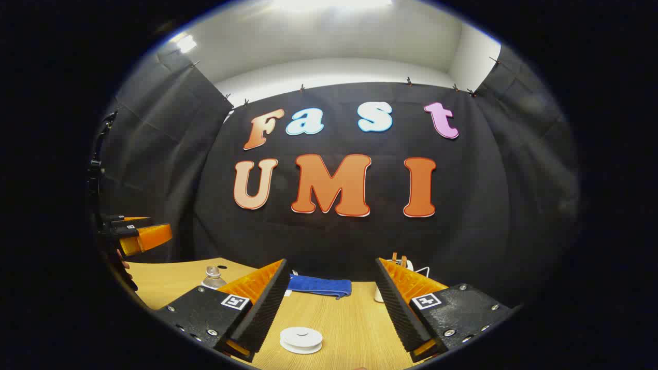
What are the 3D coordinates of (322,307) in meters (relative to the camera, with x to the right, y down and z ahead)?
(-0.023, 0.451, 0.394)

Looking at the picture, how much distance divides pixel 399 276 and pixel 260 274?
4.33 inches

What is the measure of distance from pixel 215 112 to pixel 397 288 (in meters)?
1.563

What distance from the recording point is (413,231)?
0.587 meters

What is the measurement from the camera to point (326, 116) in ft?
2.815

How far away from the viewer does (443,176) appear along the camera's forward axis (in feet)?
1.967

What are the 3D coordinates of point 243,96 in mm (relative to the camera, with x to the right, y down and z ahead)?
(-812, -965, 1199)

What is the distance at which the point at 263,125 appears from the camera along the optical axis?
37.06 inches

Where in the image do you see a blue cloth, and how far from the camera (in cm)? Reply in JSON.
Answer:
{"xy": [319, 285], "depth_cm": 54.5}

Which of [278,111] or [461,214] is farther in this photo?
[278,111]

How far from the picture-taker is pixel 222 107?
3.536 ft

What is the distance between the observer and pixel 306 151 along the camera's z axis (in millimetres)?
804

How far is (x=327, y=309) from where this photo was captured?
1.262 ft

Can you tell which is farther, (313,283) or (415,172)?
(415,172)

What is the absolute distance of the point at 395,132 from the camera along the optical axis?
2.380 ft

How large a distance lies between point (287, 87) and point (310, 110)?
0.473 m

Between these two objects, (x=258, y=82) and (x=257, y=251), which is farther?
(x=258, y=82)

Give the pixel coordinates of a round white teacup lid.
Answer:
(300, 339)

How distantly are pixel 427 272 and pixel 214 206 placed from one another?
1.184m
